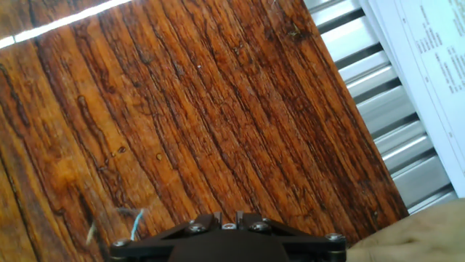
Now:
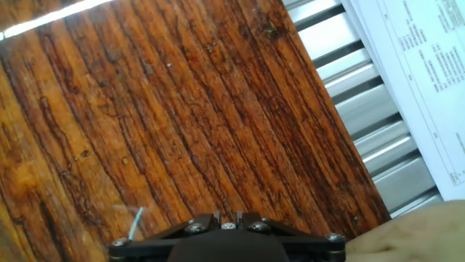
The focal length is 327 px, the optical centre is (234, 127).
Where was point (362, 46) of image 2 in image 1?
[381, 49]
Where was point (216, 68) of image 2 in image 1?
[243, 70]
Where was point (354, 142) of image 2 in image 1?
[375, 140]
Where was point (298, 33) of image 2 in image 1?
[321, 35]
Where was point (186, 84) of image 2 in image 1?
[215, 84]
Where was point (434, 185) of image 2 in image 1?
[449, 183]
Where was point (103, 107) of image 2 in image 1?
[138, 106]
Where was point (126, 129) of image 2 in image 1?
[160, 126]
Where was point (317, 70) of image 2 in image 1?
[339, 71]
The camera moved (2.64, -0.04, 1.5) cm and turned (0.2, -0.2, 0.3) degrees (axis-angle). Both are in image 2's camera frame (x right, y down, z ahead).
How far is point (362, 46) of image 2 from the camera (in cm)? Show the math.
Same point in image 1: (381, 49)
Lens distortion: small
Without the rotation = (381, 49) rotated by (-0.2, 0.2, -0.3) degrees = (382, 49)
Parallax in x = 382 - 362 = 20 px
Pixels from centre = 382 - 234 = 148 px
Depth = (focal length · move right - pixels from centre · move ahead) / parallax = (327 · 2.64 - 148 · 1.5) / 20 = (863.28 - 222) / 20 = 641.28 / 20 = 32.1 cm
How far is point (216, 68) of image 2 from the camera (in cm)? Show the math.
Same point in image 1: (243, 70)
Lens distortion: small
Without the rotation = (243, 70) rotated by (-0.2, 0.2, -0.3) degrees = (244, 71)
Parallax in x = 244 - 216 = 28 px
Pixels from centre = 244 - 234 = 10 px
Depth = (focal length · move right - pixels from centre · move ahead) / parallax = (327 · 2.64 - 10 · 1.5) / 28 = (863.28 - 15) / 28 = 848.28 / 28 = 30.3 cm
